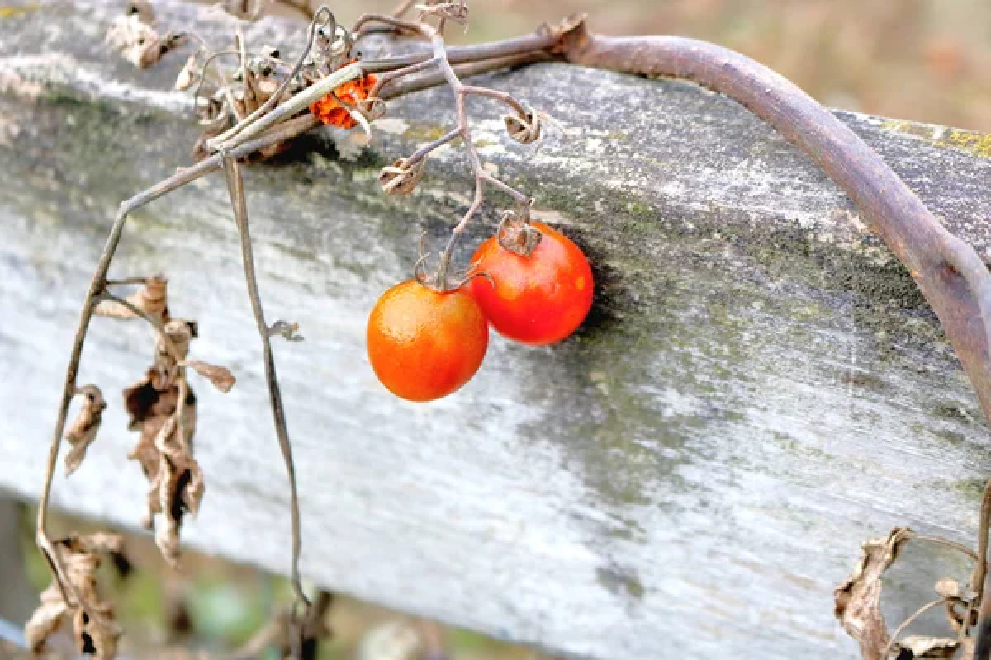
Operator: how about the dried leaf seen at [167, 441], is it farther than 500 mm from the camera
Write 1 for yes and 0 for no.
Robot: 0
Operator: In this picture, how far from the camera is the cherry tomato seen at [426, 340] (millimetres)?
Robot: 303 mm, roughly.
Operator: Let me know the depth of the thin twig seen at [268, 365]. Answer in millimetres.
Robot: Its depth is about 334 mm.
Operator: What depth does the camera see the point at [468, 287] at (millimetres)?
Robot: Around 314 mm.
Operator: Tell me the distance from the camera to the point at [668, 327]. Answer in millimetres.
Robot: I'd say 329 mm.
